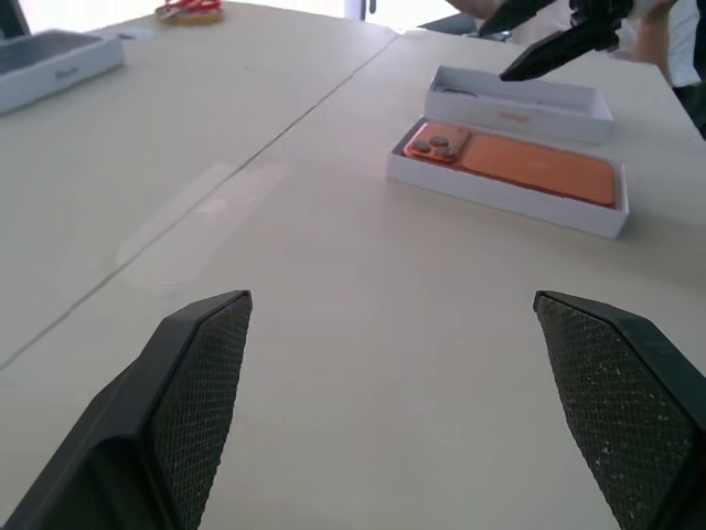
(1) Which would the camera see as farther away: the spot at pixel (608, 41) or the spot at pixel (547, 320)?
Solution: The spot at pixel (608, 41)
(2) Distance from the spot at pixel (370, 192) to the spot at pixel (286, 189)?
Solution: 64 millimeters
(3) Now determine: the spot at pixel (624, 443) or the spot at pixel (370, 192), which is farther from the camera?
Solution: The spot at pixel (370, 192)
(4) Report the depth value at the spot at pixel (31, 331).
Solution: 223 millimeters
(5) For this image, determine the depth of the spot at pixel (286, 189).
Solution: 333 millimeters
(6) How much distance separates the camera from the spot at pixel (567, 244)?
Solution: 296 millimeters
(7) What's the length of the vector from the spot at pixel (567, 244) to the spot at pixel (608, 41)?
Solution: 152 millimeters
